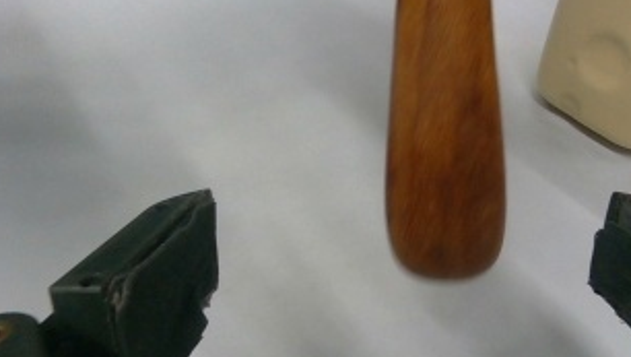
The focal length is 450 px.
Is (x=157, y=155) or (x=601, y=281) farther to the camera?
(x=157, y=155)

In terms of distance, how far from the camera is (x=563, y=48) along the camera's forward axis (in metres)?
0.224

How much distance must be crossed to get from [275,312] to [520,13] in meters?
0.292

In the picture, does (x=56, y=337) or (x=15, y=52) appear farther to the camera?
(x=15, y=52)

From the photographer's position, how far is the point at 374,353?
0.170 metres

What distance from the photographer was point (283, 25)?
1.124 ft

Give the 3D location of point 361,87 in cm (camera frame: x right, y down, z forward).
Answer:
(3.0, -5.7, 28.4)

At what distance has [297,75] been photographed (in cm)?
29.8

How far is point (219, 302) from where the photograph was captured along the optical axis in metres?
0.192

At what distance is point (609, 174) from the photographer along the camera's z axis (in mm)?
218

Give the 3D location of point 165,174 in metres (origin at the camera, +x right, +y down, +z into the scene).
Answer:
(-0.078, -0.002, 0.246)

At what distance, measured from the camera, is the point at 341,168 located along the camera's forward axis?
9.37 inches

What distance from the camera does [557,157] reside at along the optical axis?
23.0 centimetres

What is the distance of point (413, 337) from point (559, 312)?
0.202 feet

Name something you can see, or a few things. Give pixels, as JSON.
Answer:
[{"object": "handle", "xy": [446, 118]}]

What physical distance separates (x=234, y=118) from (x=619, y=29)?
0.675 feet

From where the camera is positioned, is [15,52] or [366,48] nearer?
[366,48]

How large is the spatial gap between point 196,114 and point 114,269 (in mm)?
222
